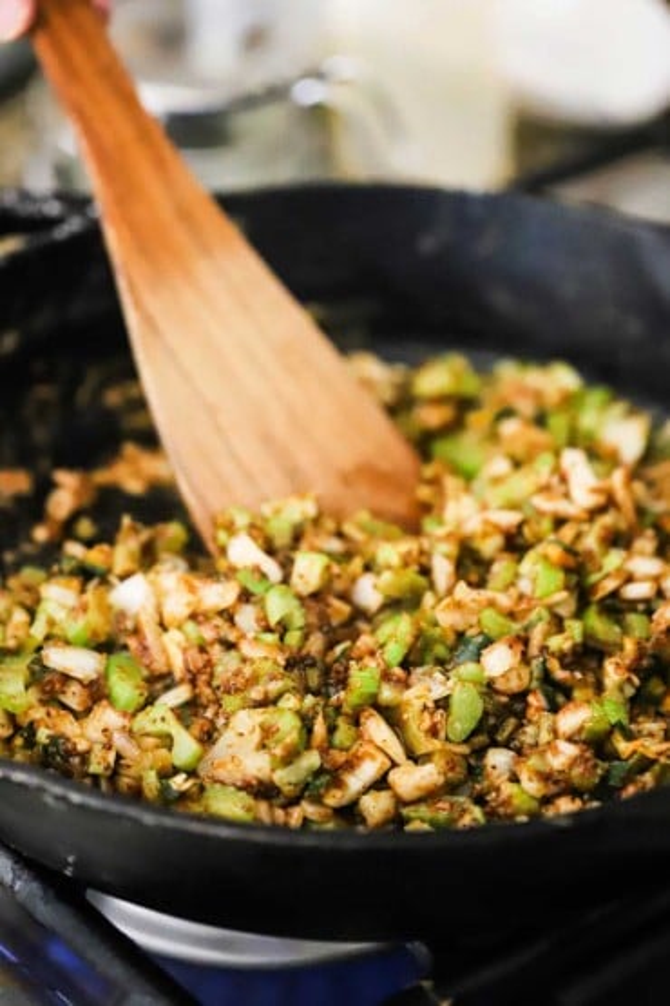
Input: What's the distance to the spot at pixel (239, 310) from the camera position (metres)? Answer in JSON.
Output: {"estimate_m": 0.660}
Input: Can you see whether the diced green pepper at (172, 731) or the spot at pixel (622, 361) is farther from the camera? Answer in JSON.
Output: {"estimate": "spot at pixel (622, 361)"}
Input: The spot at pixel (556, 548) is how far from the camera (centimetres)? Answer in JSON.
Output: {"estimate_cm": 59.9}
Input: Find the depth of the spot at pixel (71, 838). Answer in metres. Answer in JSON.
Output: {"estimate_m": 0.488}
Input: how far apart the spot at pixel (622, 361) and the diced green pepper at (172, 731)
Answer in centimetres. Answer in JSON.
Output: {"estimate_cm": 24.0}
